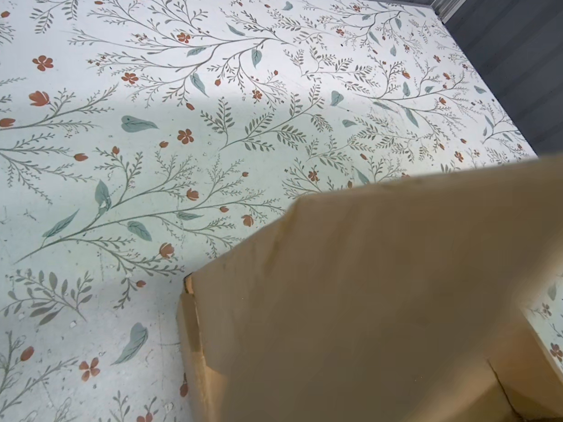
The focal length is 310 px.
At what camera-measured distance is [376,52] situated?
0.496 meters

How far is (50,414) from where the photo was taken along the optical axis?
7.39 inches

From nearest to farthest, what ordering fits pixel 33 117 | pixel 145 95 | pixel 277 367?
1. pixel 277 367
2. pixel 33 117
3. pixel 145 95

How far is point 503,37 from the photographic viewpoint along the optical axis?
634mm

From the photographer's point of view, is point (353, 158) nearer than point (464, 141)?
Yes

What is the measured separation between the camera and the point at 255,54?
0.381 metres

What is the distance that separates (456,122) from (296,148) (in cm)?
31.5

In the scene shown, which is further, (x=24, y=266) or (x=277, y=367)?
(x=24, y=266)

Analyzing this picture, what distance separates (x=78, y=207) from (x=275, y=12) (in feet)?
1.205

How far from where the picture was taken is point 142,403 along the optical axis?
0.209 meters

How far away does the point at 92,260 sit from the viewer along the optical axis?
0.226 meters

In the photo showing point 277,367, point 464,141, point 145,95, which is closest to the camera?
point 277,367

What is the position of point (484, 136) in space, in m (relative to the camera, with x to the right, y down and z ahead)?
(0.333, -0.118, 0.520)

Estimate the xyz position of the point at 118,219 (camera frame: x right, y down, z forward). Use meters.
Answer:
(-0.133, 0.006, 0.244)

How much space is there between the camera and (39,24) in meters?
0.277

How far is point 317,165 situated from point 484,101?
1.365 feet

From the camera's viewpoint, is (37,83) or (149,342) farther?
(37,83)

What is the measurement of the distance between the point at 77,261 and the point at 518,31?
81.7 cm

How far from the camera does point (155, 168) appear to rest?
272 mm

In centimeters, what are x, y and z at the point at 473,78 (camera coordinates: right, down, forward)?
(36.2, -23.7, 58.9)

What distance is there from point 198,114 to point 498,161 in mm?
472

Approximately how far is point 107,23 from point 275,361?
0.361 meters

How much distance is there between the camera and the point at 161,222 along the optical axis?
257 mm
